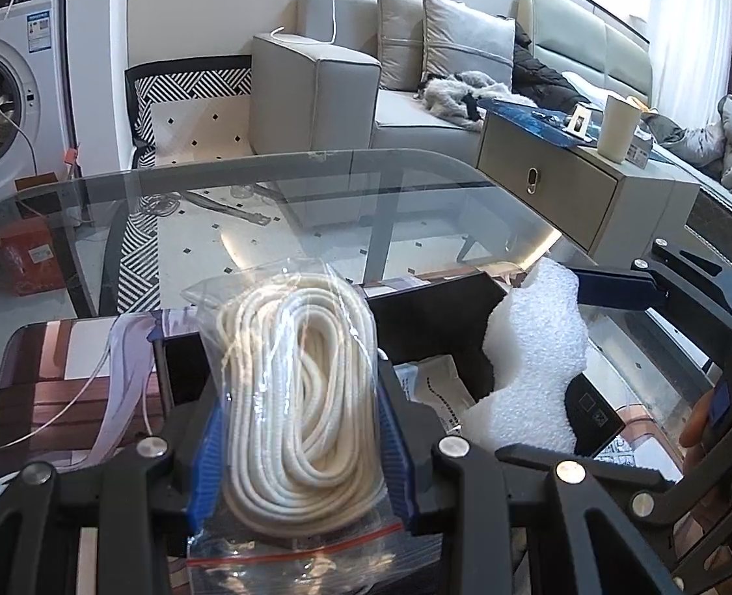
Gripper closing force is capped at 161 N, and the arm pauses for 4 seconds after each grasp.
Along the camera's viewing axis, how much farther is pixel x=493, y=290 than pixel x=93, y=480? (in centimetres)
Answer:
15 cm
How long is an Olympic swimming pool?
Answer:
An Olympic swimming pool is 50 metres long.
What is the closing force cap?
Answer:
161 N
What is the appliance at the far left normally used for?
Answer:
Washing clothes
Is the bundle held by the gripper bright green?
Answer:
No, the bundle in the gripper is cream-white.
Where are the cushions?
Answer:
The cushions are on the sofa.
